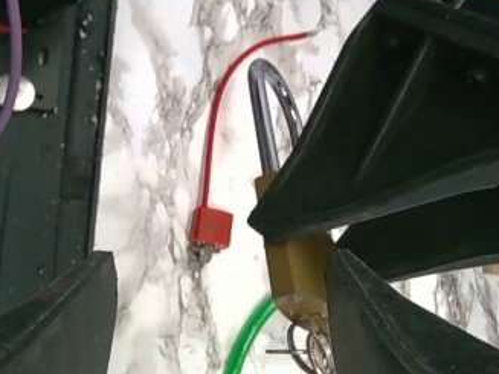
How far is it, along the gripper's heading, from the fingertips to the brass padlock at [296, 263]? 2.1 centimeters.
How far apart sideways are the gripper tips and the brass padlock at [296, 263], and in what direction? Right by 2.2 centimeters.
